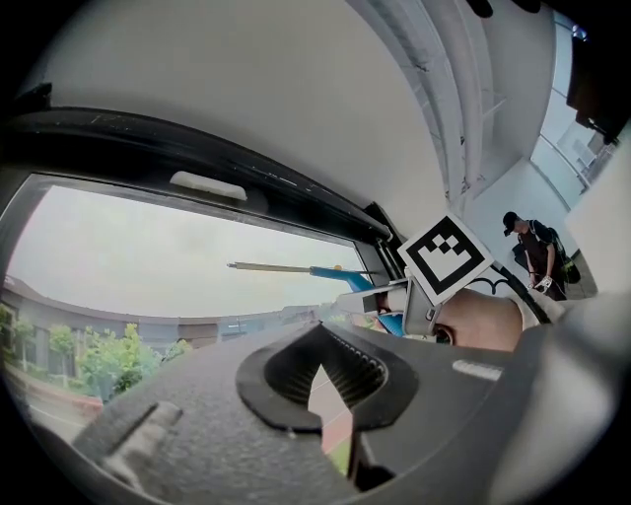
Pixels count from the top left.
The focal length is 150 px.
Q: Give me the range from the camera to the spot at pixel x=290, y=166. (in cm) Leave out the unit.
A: 28.4
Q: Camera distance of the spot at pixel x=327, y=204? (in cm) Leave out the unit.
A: 21.7
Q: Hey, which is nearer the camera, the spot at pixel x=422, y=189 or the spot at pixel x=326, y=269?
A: spot at pixel x=326, y=269
